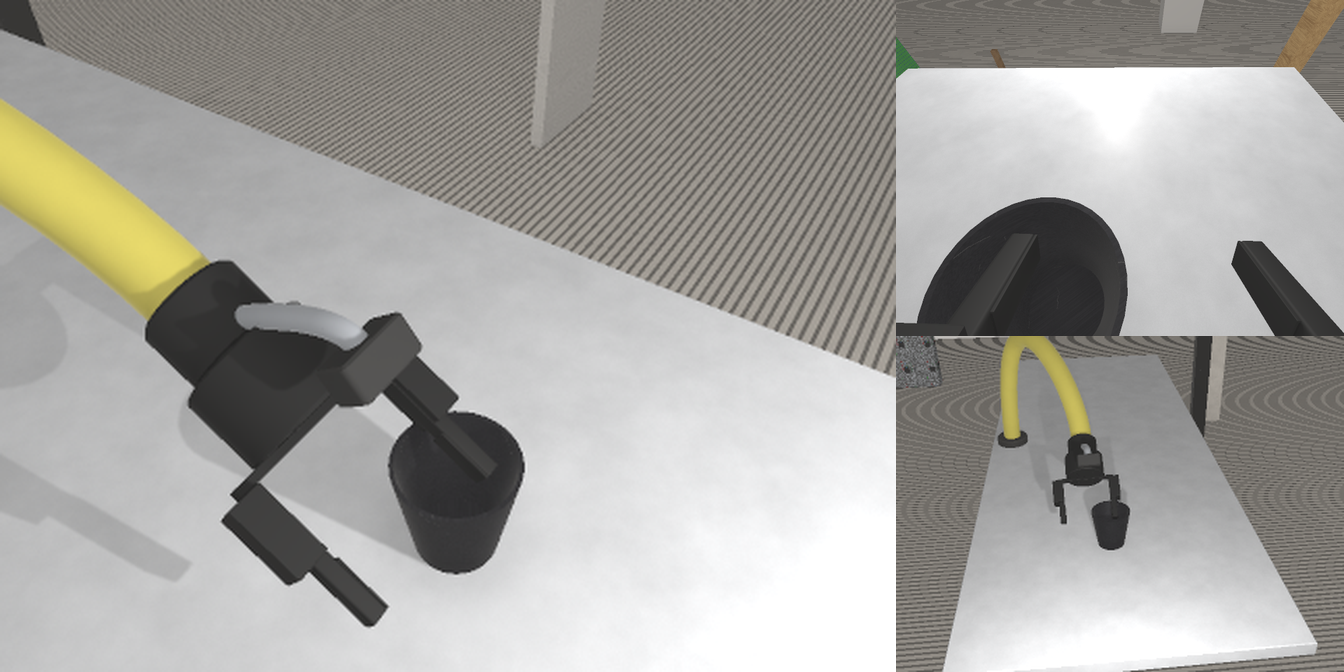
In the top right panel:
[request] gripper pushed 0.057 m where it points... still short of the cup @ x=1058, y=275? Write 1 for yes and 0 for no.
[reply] 0
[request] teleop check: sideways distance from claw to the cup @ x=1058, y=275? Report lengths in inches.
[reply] The lateral shift required before the jaws line up with the cup @ x=1058, y=275 is 2.2 in left.
